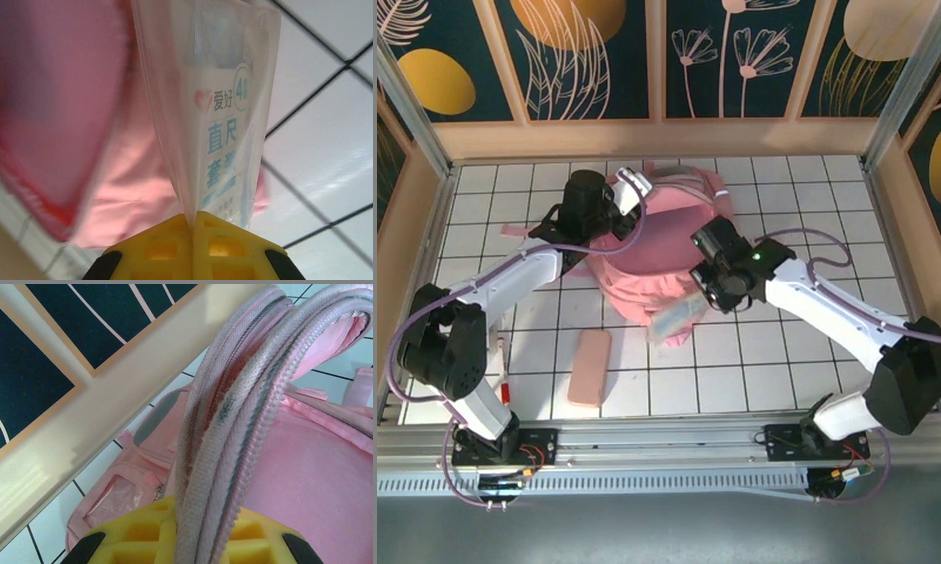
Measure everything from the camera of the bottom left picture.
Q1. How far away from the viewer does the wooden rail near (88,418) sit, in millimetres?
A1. 421 millimetres

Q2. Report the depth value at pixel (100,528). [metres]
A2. 0.067 metres

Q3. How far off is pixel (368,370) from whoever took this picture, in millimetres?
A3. 320 millimetres

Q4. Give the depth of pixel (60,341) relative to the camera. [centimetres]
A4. 34.4 centimetres

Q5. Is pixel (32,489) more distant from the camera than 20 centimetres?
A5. yes

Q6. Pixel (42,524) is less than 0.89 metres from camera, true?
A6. yes

